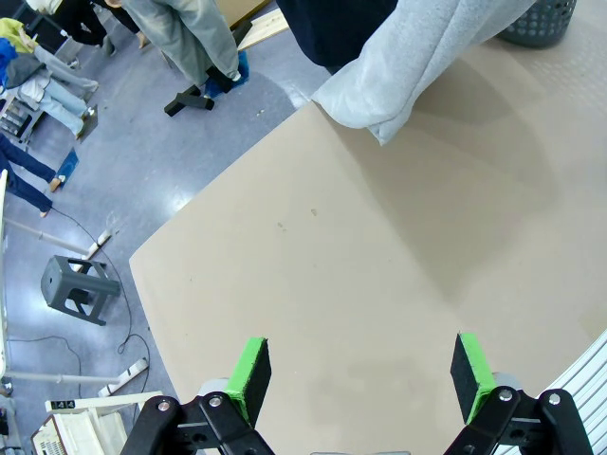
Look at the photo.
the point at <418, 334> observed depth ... 408mm
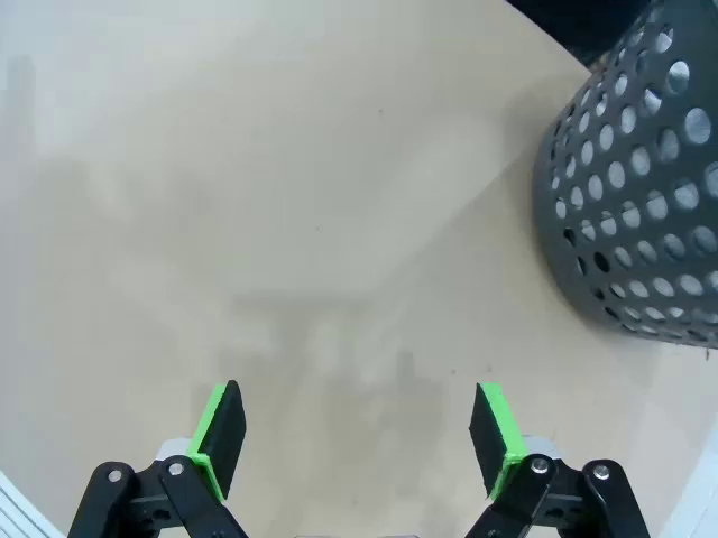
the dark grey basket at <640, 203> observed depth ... 158mm
